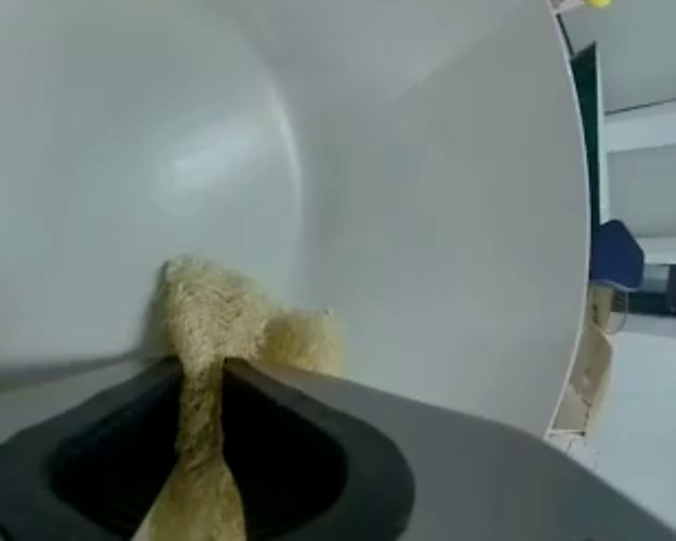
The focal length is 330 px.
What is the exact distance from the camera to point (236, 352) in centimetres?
11.0

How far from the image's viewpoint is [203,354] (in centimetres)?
10.1

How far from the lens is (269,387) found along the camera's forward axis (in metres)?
0.09

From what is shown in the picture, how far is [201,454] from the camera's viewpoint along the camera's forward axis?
103 millimetres

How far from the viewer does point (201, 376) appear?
0.326 ft

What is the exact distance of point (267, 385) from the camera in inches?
3.68
